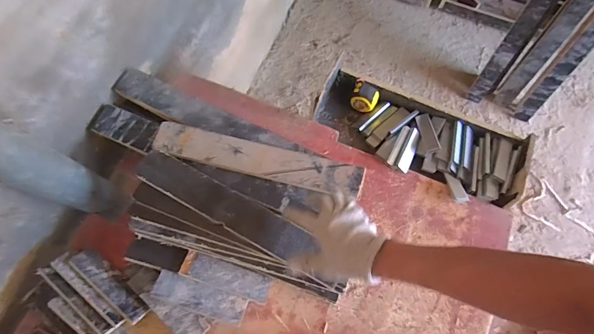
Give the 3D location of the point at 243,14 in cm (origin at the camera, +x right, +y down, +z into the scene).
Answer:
(-17.7, -50.2, 121.5)

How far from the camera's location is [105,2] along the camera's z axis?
0.659 meters

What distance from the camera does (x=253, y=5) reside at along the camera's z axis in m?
1.269

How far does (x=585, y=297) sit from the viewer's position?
318mm

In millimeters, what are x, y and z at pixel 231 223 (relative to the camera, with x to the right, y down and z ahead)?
(-110, 94, 620)

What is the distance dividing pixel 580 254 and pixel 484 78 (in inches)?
29.23

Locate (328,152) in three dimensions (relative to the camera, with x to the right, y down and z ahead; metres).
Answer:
(0.069, -0.031, 0.793)

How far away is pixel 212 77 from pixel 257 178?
58.4 cm

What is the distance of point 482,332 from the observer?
0.679 meters

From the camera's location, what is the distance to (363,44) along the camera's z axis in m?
1.534

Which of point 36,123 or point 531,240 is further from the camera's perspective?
point 531,240

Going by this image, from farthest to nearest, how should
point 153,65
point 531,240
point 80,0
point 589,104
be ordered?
point 589,104
point 531,240
point 153,65
point 80,0

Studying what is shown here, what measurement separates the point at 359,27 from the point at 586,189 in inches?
43.58

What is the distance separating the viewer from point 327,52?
5.034ft

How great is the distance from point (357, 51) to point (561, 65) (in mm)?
726

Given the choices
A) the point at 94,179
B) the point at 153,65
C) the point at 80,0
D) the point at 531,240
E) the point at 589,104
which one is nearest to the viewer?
the point at 80,0

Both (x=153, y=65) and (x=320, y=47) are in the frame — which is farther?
(x=320, y=47)

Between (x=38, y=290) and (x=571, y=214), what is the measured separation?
1689 millimetres

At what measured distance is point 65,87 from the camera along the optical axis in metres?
0.654

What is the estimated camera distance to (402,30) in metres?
1.675

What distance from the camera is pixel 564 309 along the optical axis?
331 millimetres

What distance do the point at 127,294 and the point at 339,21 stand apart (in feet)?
4.414
